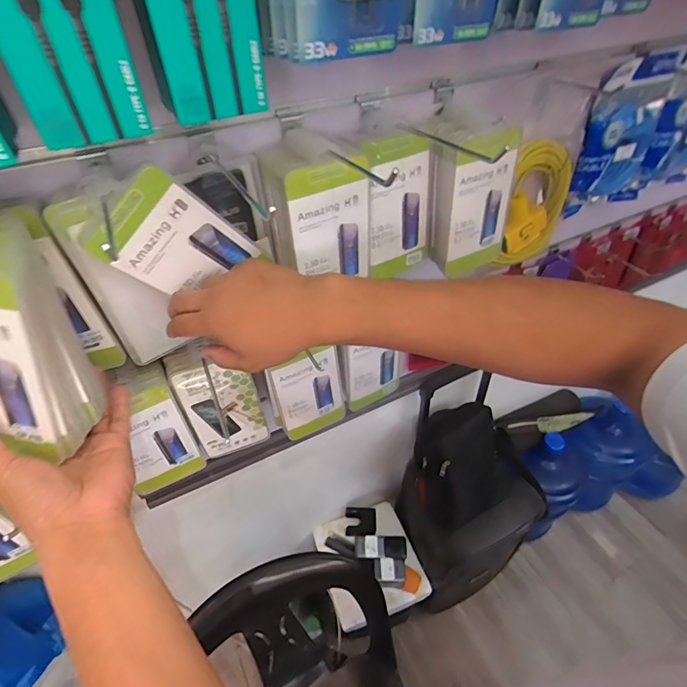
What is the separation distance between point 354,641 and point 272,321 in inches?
47.21

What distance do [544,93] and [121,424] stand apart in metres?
0.650

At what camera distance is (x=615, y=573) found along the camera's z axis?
1.345 meters

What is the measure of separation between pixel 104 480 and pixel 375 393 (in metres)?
0.389

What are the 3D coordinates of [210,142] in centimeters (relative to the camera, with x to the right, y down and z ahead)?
(-12.8, -19.5, 40.2)

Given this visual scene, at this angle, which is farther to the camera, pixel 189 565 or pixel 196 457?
pixel 189 565

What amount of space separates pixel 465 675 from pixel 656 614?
2.102 ft

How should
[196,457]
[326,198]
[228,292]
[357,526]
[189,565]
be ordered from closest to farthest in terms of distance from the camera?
[228,292] → [326,198] → [196,457] → [189,565] → [357,526]

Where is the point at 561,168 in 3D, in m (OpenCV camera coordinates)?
(0.327, -0.263, 0.624)

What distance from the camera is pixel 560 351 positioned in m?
0.299

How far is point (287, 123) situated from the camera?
1.405 ft

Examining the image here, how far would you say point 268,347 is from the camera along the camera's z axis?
1.147 ft

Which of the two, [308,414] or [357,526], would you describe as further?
[357,526]

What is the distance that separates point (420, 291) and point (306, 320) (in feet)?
0.309

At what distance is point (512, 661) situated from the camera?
1.173 metres

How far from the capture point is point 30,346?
291 millimetres

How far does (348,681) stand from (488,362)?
830 millimetres

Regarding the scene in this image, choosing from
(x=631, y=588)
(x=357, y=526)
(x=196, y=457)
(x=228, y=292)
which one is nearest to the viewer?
(x=228, y=292)

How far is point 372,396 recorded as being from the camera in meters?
0.635

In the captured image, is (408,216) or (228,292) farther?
(408,216)

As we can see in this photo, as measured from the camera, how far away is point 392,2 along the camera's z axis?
12.00 inches

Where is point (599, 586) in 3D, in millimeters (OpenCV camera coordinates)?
(814, 773, 1321)

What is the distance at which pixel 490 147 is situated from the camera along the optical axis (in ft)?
1.511
